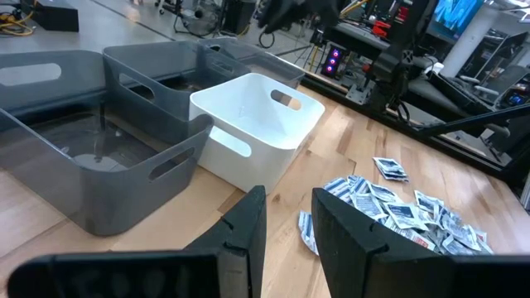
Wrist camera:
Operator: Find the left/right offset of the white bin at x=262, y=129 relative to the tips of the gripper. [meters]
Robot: left 0.021
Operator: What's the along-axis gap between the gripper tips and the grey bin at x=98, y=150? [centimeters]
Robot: 21.8
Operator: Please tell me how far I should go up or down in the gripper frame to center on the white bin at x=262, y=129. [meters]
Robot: down 0.075
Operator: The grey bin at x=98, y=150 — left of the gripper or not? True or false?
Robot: True.
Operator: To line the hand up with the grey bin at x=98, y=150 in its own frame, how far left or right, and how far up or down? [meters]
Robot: left 0.224 / down 0.061
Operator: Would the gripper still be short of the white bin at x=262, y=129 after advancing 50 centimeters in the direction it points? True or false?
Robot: False.
